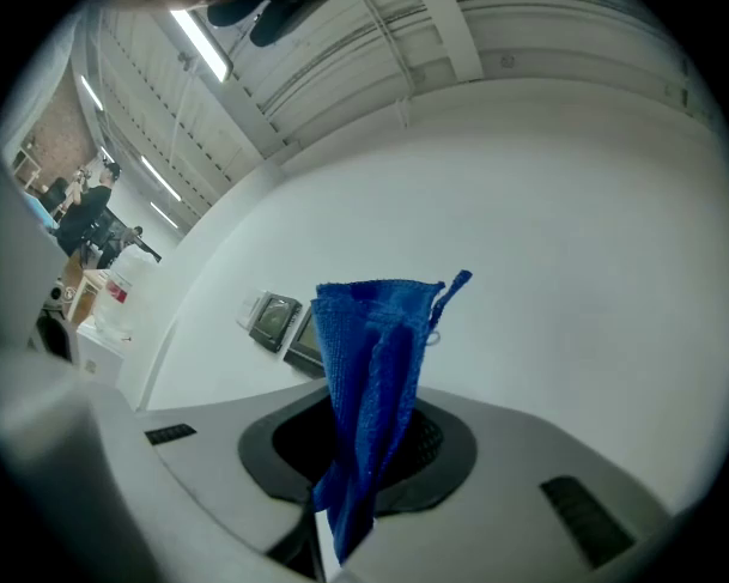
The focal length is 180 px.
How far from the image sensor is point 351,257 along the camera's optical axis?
1.090 ft

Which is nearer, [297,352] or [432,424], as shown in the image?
[432,424]

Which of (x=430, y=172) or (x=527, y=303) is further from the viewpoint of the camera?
(x=430, y=172)

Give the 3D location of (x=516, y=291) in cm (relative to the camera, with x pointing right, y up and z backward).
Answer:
(15.1, 0.0, -14.8)

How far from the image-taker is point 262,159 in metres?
1.554

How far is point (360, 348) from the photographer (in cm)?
7.3

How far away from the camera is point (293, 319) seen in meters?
0.304

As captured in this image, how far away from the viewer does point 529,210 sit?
0.185 metres

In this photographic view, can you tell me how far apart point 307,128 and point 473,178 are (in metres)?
2.161

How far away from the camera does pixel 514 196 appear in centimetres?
21.2

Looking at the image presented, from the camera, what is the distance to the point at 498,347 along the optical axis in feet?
0.432

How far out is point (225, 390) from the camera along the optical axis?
307mm

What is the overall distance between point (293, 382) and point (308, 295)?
0.514 feet

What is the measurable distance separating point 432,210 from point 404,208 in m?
0.067

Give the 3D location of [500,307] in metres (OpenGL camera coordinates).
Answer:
(0.131, -0.015, -0.149)

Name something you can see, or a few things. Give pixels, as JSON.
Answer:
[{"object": "cloth", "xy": [376, 370]}, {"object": "panels", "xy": [273, 320]}]

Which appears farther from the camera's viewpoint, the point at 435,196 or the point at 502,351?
the point at 435,196

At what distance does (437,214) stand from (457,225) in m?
0.053
